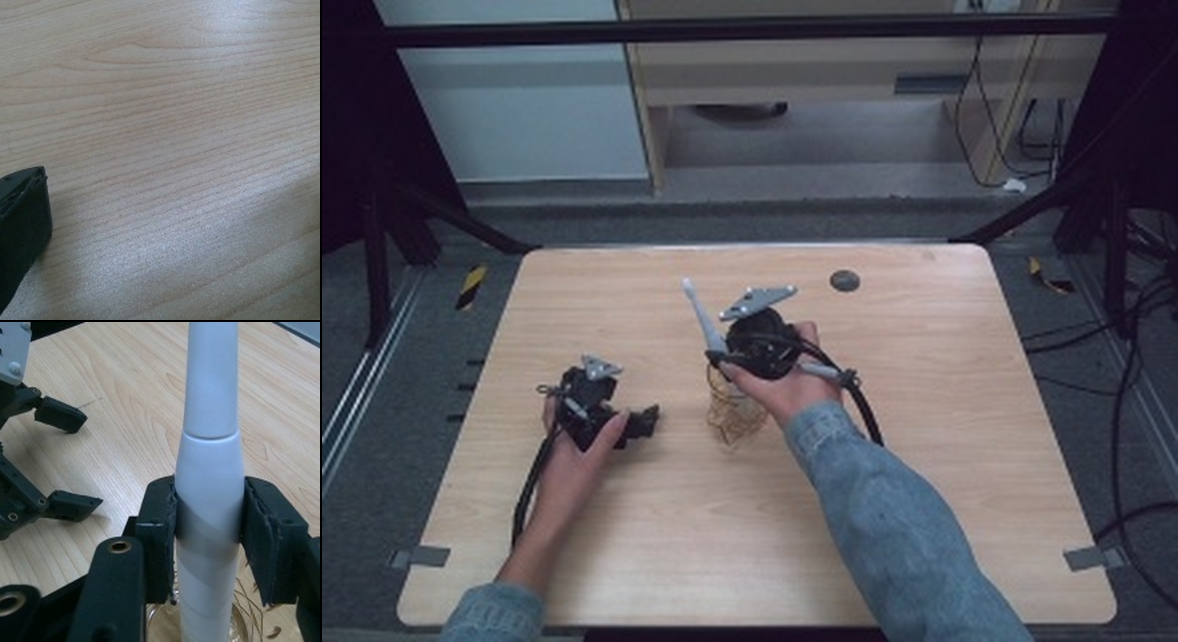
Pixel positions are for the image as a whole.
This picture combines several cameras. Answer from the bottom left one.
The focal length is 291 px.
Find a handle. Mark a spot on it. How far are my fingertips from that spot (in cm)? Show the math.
Where the fingertips would meet: at (207, 498), depth ≈ 11.2 cm
Handle: at (208, 465), depth ≈ 8.1 cm
Forward = object depth - fingertip depth = 8.1 - 11.2 = -3.1 cm
Right of the fingertips ≈ -0.2 cm
Down from the fingertips ≈ -1.1 cm
Total distance = √(forward² + right² + down²) = √((-3.1)² + (-0.2)² + (-1.1)²) = 3.3 cm
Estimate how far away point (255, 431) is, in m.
0.282
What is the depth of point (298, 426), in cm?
28.7
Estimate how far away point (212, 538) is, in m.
0.088
